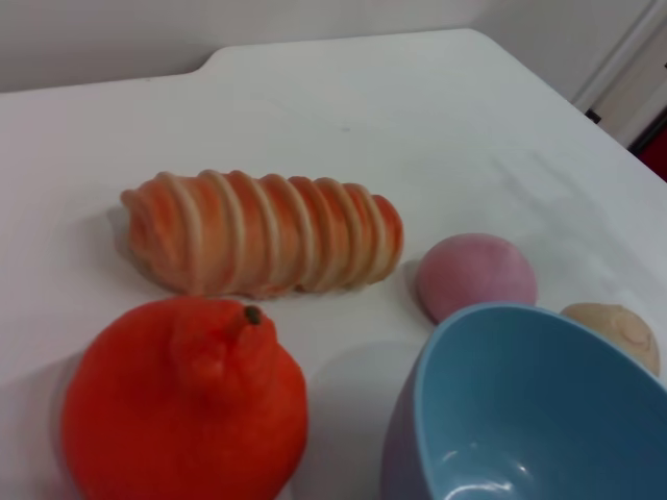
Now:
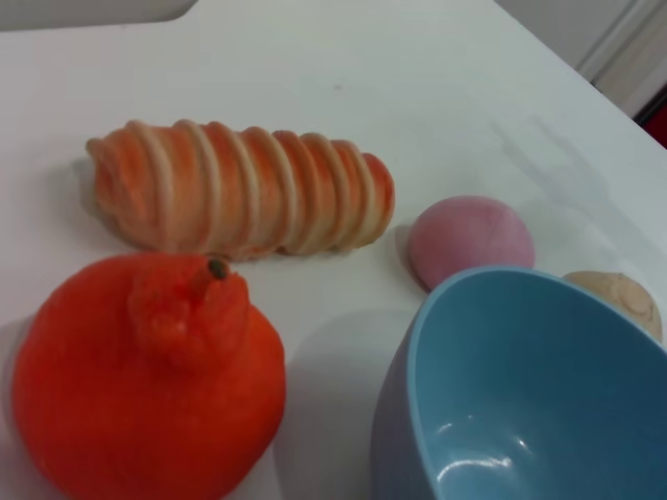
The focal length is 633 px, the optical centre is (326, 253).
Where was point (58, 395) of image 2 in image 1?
[107, 429]
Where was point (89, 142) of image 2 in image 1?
[123, 193]
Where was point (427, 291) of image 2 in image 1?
[435, 324]
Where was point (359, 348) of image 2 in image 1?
[373, 380]
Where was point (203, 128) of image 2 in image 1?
[226, 177]
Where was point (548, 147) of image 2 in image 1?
[548, 181]
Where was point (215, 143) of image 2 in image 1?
[238, 191]
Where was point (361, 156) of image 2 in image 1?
[371, 198]
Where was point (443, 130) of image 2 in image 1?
[447, 168]
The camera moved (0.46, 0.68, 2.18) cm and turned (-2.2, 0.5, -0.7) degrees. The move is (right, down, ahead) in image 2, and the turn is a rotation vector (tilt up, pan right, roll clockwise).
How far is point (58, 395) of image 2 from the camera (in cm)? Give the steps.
In image 1: (107, 429)
Lens distortion: small
With the camera's turn undone = (107, 429) rotated by (2.2, -0.5, 0.7) degrees = (101, 401)
Disparity in x = 101 - 58 = 43 px
Pixels from centre = 101 - 326 = -225 px
Depth = (focal length × move right - pixels from centre × move ahead) / disparity = (633 × 0.46 - (-225) × 2.18) / 43 = (291.18 - (-490.5)) / 43 = 781.68 / 43 = 18.2 cm
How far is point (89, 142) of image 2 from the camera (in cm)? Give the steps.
In image 1: (123, 193)
Lens distortion: small
With the camera's turn undone = (123, 193) rotated by (2.2, -0.5, 0.7) degrees = (117, 166)
Disparity in x = 117 - 89 = 28 px
Pixels from centre = 117 - 326 = -209 px
Depth = (focal length × move right - pixels from centre × move ahead) / disparity = (633 × 0.46 - (-209) × 2.18) / 28 = (291.18 - (-455.62)) / 28 = 746.8 / 28 = 26.7 cm
